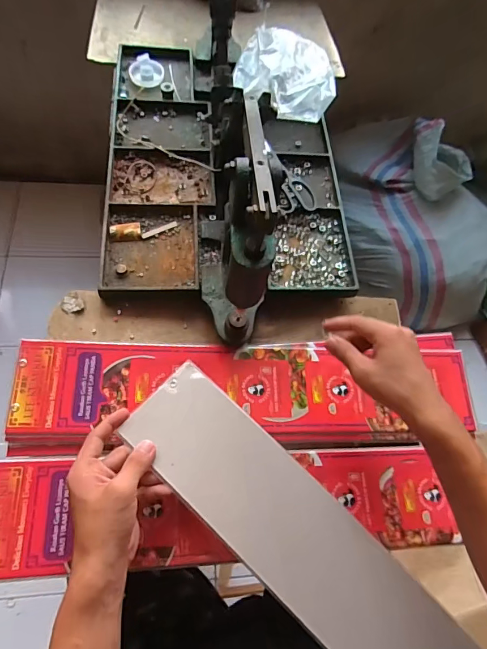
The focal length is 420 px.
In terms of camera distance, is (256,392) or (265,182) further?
(256,392)

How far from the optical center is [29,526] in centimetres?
42.9

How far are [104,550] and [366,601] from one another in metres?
0.254

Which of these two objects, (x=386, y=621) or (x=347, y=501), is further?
(x=347, y=501)

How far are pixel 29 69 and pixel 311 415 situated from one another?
1.398 m

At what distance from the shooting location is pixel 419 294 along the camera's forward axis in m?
1.283

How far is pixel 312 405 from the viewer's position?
0.538m

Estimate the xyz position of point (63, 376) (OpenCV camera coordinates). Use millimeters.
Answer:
(-214, 62, 500)

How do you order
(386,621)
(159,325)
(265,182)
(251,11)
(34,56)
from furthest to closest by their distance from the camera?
1. (34,56)
2. (251,11)
3. (159,325)
4. (386,621)
5. (265,182)

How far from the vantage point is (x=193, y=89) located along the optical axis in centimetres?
74.3

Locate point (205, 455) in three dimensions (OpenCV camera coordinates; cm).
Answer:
(-4.0, 13.9, 44.7)

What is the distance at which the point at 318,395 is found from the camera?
1.780 ft

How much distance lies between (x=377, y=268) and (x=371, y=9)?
81.7 centimetres

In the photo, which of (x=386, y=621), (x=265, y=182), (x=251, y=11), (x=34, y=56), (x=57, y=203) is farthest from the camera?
(x=57, y=203)

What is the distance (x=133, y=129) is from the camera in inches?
27.70

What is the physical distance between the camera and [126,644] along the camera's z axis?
1.636 feet

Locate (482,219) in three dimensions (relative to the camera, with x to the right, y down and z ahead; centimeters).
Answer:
(75.8, -33.3, 133.3)

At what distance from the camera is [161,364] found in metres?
0.526

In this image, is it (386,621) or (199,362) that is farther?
(199,362)

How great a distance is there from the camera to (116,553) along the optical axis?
37.0cm

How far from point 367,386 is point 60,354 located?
1.172ft

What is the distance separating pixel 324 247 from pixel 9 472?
0.496m

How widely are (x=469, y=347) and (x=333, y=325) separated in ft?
4.055
